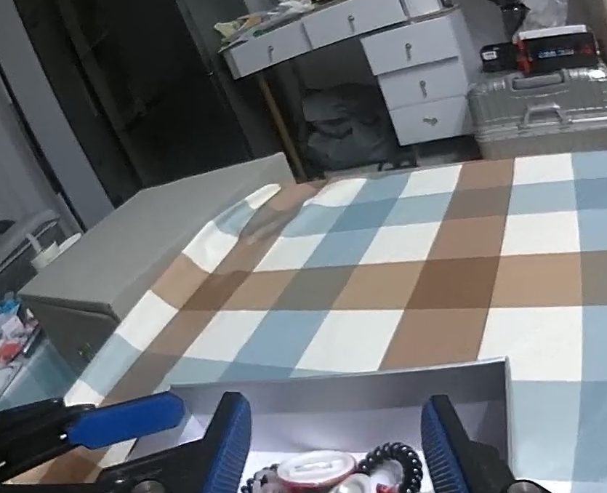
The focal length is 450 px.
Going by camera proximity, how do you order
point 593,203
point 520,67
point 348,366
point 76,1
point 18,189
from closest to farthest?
point 348,366 → point 593,203 → point 520,67 → point 76,1 → point 18,189

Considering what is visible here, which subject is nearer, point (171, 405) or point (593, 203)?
point (171, 405)

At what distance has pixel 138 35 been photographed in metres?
1.912

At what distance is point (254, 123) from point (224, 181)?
1.477 metres

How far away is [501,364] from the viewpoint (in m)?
0.164

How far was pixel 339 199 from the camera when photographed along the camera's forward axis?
54.7 cm

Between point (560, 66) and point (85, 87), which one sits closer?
point (560, 66)

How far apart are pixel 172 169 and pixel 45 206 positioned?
4.702ft

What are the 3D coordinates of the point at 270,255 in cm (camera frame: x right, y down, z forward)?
(-3.6, 1.0, 48.8)

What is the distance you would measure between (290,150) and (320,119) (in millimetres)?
213

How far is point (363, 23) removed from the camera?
1495mm

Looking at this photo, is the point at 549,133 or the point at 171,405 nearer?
the point at 171,405

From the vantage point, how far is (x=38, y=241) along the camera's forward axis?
1543 millimetres

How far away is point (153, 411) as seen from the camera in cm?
19.6

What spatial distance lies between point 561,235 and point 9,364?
39.16 inches

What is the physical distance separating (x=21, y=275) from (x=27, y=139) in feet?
6.112

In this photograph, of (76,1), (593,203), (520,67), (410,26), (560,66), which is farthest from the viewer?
(76,1)

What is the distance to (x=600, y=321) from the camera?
0.228 m

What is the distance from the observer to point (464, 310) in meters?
0.292

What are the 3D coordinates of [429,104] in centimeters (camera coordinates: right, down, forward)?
(46.4, -54.4, 158.9)

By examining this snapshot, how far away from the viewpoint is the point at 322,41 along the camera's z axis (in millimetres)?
1601

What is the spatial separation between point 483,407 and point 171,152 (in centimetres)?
232.6

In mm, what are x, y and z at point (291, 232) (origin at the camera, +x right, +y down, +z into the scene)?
(-13, -16, 515)
